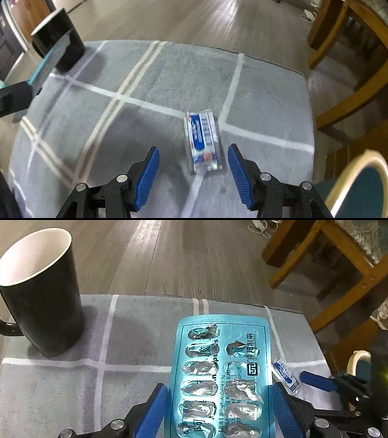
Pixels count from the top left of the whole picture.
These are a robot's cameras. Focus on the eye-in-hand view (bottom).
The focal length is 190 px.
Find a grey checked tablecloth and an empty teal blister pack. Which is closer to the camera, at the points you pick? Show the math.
Grey checked tablecloth: pixel (68, 385), depth ≈ 14.5 cm
Empty teal blister pack: pixel (219, 382), depth ≈ 11.5 cm
Compare the depths: 11.5 < 14.5
Answer: empty teal blister pack
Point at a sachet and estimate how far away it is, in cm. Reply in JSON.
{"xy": [286, 379], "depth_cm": 24.8}
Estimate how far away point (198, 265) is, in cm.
72.3
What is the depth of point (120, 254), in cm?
59.8
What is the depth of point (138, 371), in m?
0.19
